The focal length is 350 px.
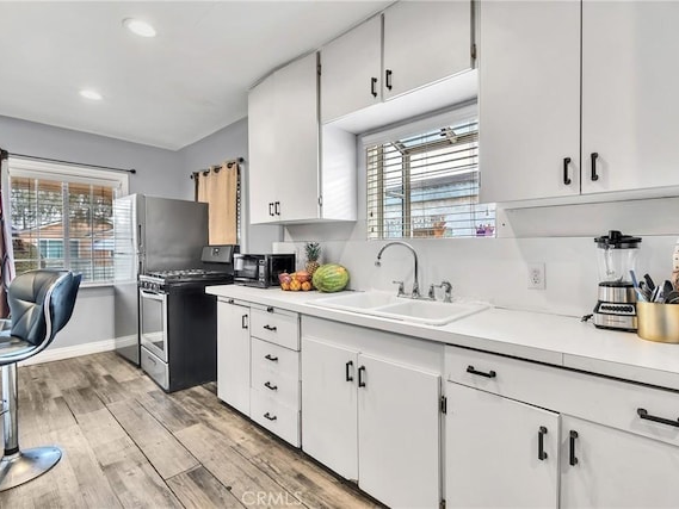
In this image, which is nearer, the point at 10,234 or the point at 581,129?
the point at 581,129

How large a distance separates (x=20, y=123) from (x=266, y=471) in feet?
13.1

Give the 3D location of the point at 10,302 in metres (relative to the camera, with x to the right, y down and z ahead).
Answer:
(-1.85, 0.27, 2.09)

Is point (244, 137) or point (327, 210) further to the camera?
point (244, 137)

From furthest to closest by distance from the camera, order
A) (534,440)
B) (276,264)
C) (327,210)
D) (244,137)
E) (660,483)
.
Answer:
(244,137) > (276,264) > (327,210) > (534,440) > (660,483)

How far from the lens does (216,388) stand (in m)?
2.99

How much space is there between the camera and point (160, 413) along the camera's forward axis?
2562mm

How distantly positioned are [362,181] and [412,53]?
34.6 inches

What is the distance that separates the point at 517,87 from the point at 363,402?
4.80ft

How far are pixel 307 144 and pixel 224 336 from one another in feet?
4.74

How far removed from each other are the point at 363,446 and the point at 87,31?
8.92 ft

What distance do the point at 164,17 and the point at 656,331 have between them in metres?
2.64

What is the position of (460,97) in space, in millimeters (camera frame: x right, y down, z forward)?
(625, -813, 1802)

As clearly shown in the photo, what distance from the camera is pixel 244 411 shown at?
7.83 feet

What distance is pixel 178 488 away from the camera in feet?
5.80

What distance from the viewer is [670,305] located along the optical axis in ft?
3.43

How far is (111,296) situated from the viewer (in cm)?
414

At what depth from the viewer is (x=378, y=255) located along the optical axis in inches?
86.9

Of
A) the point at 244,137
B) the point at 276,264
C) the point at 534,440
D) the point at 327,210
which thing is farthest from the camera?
the point at 244,137

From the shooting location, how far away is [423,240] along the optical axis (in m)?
2.04

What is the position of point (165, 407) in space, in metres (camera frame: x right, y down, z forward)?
(-1.27, 1.12, 2.65)

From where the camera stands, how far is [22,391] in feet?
9.90

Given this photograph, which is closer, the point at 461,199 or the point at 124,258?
the point at 461,199
